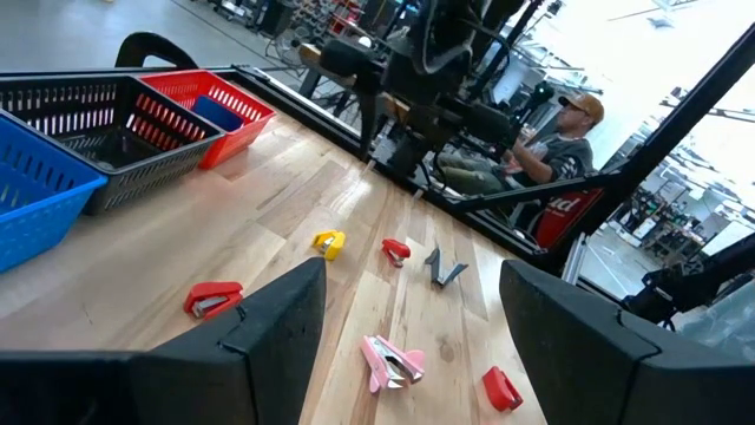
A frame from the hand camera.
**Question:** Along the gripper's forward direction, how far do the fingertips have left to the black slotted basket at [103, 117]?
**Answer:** around 27.7 cm

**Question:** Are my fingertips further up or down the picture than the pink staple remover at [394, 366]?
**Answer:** up

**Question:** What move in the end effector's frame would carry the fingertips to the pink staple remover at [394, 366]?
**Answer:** 0.1 cm to the right, 16.9 cm down and 15.8 cm forward

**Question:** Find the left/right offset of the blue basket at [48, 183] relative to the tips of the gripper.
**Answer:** 23.0 cm to the left

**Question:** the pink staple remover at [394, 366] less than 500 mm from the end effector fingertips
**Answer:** yes

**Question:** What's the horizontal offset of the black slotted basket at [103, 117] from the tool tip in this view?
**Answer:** 27.8 cm to the left

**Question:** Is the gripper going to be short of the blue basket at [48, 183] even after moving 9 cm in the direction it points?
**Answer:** yes

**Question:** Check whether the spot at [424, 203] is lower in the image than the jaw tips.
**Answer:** no

